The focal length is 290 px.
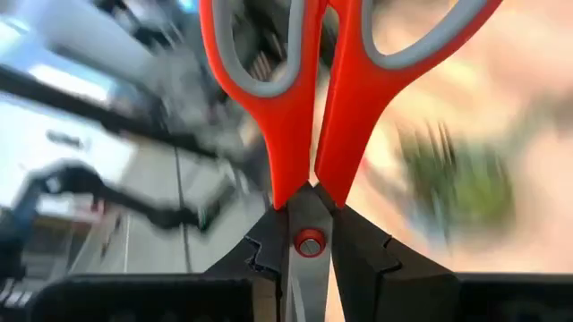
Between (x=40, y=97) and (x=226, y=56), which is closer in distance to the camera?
(x=226, y=56)

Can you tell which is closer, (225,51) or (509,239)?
(225,51)

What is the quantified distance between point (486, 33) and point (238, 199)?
2.133ft

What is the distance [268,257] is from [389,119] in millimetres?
502

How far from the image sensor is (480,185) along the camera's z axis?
310 millimetres

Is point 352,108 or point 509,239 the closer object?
point 352,108

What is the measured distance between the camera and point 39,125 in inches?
174.74

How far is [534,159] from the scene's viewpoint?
13.52 inches

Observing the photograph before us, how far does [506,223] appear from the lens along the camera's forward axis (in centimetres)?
34.6

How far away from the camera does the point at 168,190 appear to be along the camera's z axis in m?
3.549

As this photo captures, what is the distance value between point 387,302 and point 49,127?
19.143 feet

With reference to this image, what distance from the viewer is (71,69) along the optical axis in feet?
15.118

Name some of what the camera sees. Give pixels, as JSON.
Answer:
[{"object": "red-handled scissors", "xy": [312, 98]}]

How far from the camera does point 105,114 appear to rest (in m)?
0.567

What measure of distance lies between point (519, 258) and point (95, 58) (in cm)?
577.0

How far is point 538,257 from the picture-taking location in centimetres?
31.6

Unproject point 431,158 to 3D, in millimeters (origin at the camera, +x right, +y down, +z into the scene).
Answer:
(181, -5, 353)

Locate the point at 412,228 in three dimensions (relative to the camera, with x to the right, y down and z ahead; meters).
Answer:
(0.190, 0.097, 0.429)
